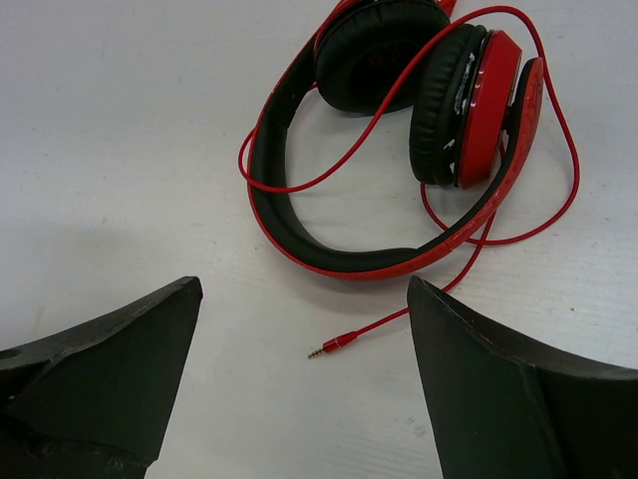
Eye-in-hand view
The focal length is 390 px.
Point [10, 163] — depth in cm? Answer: ~43 cm
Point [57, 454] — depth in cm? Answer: ~7 cm
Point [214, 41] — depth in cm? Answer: ~37 cm
